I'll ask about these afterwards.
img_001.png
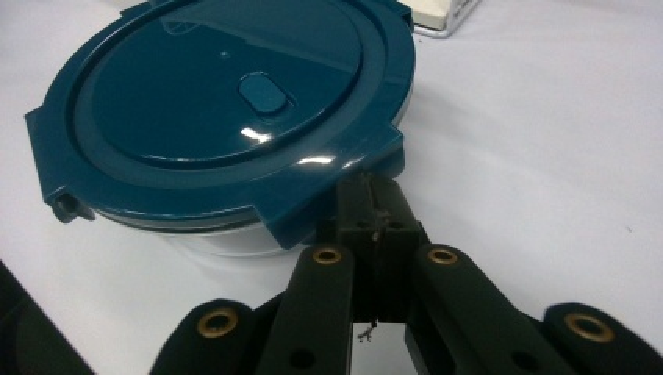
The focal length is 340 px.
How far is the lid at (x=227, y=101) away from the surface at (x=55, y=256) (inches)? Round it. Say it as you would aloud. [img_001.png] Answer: Six inches
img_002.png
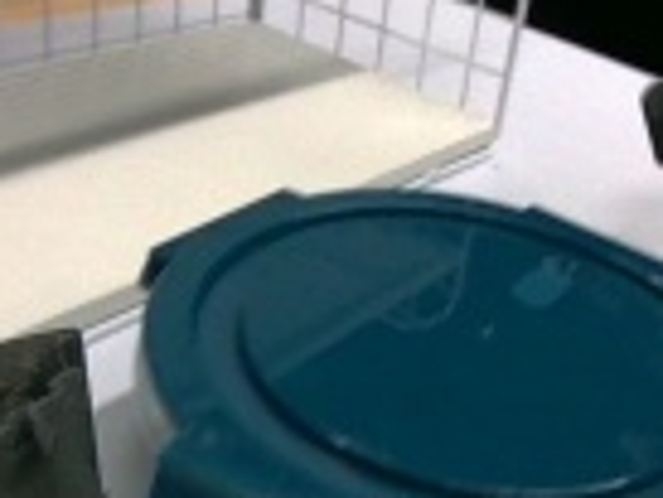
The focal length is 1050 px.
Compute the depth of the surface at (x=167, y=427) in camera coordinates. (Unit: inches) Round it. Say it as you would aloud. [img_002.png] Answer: Eight inches
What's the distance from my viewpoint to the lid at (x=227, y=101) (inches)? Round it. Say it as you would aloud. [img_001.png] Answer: Four inches
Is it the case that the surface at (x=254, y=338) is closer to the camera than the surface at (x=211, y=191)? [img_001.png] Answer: Yes
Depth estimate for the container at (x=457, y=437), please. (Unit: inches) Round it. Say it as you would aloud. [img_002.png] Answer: Eight inches
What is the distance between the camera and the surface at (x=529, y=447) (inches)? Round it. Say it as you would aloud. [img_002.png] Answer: Eight inches
